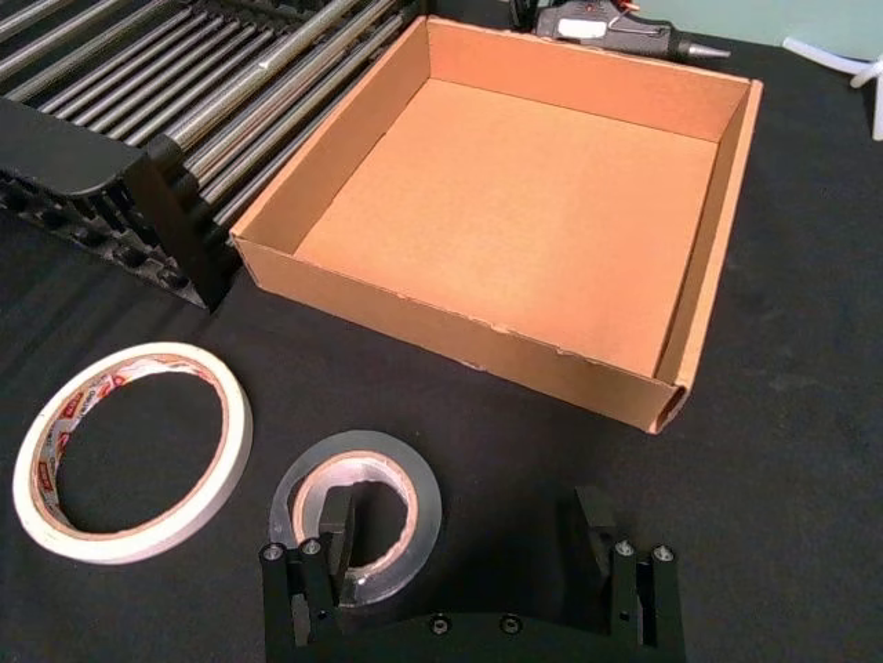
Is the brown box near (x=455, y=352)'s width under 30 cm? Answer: yes
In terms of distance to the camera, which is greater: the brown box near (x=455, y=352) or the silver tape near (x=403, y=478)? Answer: The brown box is further away.
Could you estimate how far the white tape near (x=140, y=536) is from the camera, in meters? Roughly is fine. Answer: Estimated at 0.20 m.
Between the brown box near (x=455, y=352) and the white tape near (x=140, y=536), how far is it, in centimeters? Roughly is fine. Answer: Somewhere around 14 cm.
